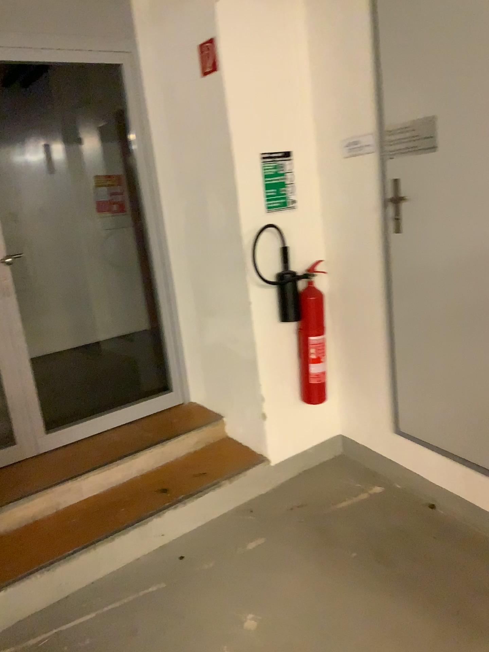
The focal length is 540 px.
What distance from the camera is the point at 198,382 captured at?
329 cm

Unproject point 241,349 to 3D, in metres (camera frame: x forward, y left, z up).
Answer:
(2.80, 0.01, -0.16)

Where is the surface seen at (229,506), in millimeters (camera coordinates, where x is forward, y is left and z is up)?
(2688, 70, -933)

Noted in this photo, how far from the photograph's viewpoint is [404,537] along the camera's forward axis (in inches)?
91.7

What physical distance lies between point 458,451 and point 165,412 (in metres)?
1.69

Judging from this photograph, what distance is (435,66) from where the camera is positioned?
2.01m

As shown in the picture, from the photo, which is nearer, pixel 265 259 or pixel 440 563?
pixel 440 563

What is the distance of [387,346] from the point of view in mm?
2596

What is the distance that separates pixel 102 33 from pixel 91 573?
2613 millimetres

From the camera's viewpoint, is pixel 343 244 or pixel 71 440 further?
pixel 71 440

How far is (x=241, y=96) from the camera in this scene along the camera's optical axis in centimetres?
250

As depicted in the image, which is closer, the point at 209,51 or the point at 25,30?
the point at 209,51

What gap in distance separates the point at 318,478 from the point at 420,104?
6.11 feet

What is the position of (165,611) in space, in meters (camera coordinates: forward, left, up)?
(2.08, 0.30, -1.12)

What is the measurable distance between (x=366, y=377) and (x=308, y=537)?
85 centimetres

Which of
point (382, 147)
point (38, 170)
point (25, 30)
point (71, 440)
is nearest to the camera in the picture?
point (382, 147)

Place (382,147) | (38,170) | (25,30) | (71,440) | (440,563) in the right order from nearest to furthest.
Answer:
1. (440,563)
2. (382,147)
3. (25,30)
4. (71,440)
5. (38,170)

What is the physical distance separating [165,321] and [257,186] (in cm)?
107

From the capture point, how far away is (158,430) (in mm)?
3057

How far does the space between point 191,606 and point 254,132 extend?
6.77 feet

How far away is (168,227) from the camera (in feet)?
10.3

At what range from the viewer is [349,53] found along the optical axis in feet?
7.94

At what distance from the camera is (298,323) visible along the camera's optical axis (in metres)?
2.72
